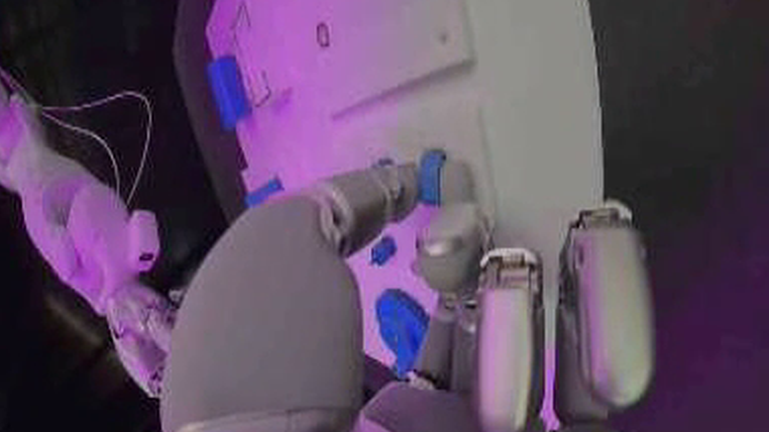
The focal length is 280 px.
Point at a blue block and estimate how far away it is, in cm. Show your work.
Pixel: (231, 97)
Edge pixels: (219, 57), (238, 119)
Span in pixels = sqrt((238 - 219)**2 + (119 - 57)**2) = 65 px
Real span ~ 6.0 cm
Distance from the camera = focal length * real span / span in pixels = 280 * 6.0 / 65 = 25.8 cm
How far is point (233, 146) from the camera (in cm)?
34.8
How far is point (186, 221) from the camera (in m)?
0.61
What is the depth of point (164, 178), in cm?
55.2
